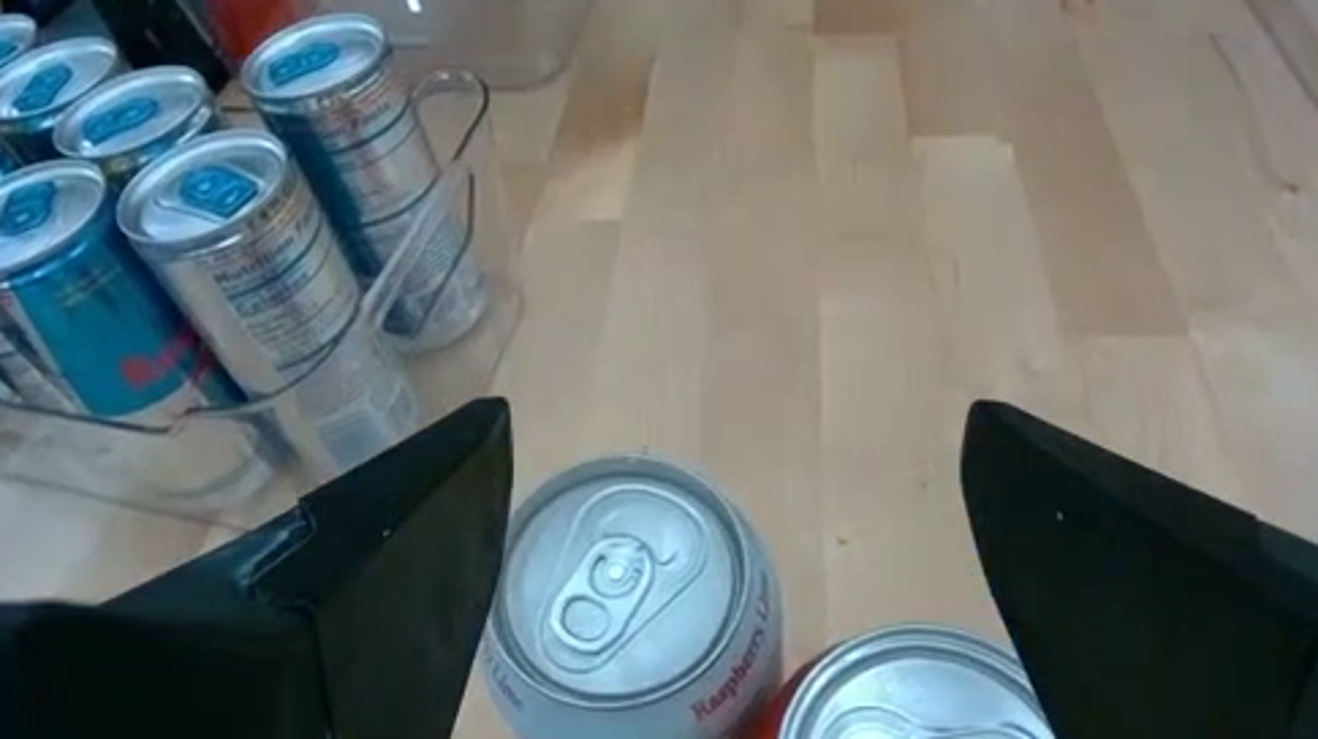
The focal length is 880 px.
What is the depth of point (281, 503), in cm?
33.8
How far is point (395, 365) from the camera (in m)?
0.322
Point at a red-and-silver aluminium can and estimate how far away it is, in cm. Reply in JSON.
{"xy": [914, 699], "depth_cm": 15.1}
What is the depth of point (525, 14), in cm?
57.6
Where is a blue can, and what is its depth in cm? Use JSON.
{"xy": [39, 264], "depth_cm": 25.2}
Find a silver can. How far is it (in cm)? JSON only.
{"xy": [148, 107], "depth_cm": 29.4}
